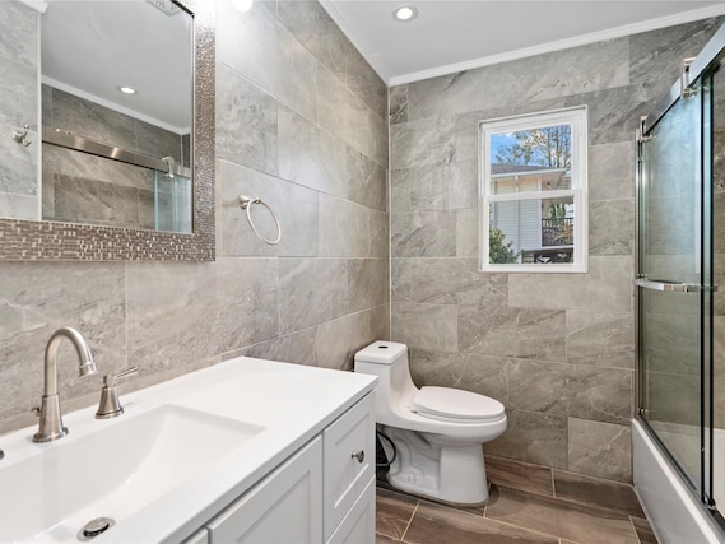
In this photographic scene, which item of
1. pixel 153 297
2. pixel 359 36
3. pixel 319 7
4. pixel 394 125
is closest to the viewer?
pixel 153 297

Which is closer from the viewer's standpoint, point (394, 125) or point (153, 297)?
point (153, 297)

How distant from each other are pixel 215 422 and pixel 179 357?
13.9 inches

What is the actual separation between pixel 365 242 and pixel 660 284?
4.84 feet

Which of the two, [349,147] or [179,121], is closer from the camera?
[179,121]

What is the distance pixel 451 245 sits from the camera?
97.9 inches

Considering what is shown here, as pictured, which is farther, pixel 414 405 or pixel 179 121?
pixel 414 405

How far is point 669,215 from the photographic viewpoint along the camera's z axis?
180 centimetres

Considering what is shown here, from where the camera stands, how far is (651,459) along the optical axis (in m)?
1.81

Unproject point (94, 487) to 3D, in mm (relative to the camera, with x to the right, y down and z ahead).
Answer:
(-539, 433, 737)

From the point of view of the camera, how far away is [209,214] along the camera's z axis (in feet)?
3.82

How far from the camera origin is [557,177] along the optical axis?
2326 mm

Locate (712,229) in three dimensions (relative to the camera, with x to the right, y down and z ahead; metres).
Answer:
(1.41, -0.17, 1.56)

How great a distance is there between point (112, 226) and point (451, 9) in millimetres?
1931

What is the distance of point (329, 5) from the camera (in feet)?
6.08

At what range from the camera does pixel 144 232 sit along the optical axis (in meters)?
0.98

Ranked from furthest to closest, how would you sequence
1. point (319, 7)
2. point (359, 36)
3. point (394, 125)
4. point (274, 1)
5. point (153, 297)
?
point (394, 125), point (359, 36), point (319, 7), point (274, 1), point (153, 297)

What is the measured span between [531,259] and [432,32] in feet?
4.74

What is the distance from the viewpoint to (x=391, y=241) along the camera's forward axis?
8.72 feet

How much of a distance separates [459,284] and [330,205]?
107cm

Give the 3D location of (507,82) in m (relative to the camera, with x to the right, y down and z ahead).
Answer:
(0.90, -1.18, 2.37)

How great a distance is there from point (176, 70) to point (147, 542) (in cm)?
116

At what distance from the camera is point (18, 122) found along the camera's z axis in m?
0.75
